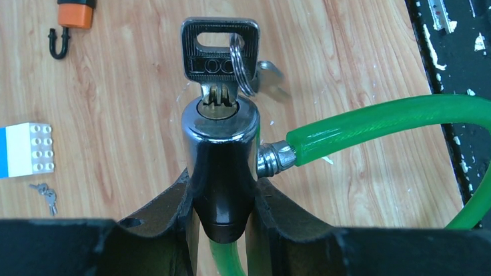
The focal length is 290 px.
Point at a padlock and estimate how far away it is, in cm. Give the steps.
Position in the image: (75, 1)
Opposite edges: (58, 7), (92, 10)
Size in pixels = sqrt((92 - 58)**2 + (10 - 7)**2) = 34 px
Actual size ~ 4.2 cm
Depth = focal length * actual size / size in pixels = 290 * 4.2 / 34 = 35.8 cm
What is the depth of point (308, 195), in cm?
28.5
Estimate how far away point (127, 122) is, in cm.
34.7
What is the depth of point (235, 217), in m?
0.096
